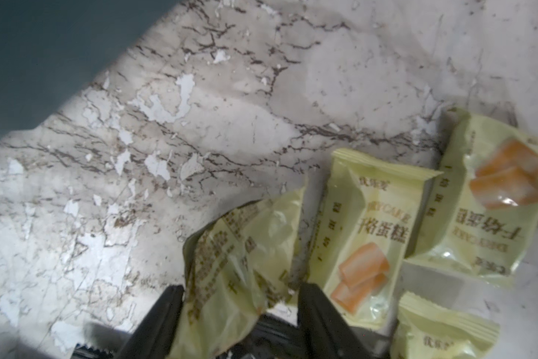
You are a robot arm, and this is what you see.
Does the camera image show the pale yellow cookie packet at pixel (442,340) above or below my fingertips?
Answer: In the camera image, the pale yellow cookie packet at pixel (442,340) is below the fingertips.
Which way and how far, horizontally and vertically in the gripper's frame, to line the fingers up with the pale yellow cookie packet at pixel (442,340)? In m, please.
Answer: Move 0.105 metres to the right and 0.045 metres down.
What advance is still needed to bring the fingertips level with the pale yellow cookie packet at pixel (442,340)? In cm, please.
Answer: 1.3 centimetres in the pointing direction.
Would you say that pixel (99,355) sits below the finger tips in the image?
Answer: Yes.
